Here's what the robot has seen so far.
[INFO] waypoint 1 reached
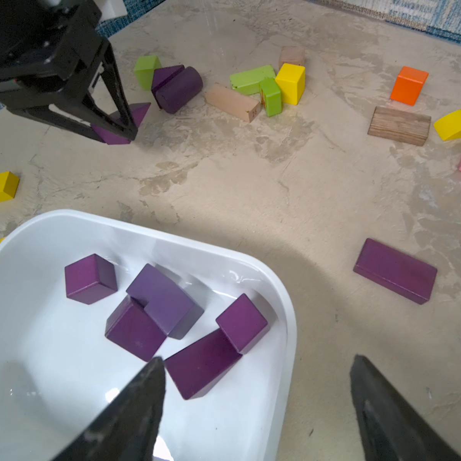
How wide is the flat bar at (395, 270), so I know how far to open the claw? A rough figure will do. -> My estimate is 32 mm.
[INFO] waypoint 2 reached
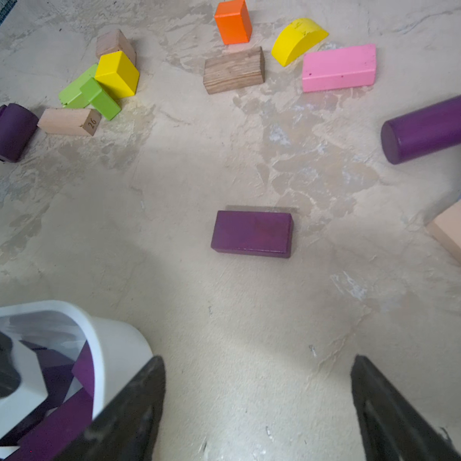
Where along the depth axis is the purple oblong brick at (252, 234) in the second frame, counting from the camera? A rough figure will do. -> It's roughly 192 mm from the lens.
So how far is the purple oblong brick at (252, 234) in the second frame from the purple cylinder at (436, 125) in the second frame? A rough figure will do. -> Roughly 140 mm.
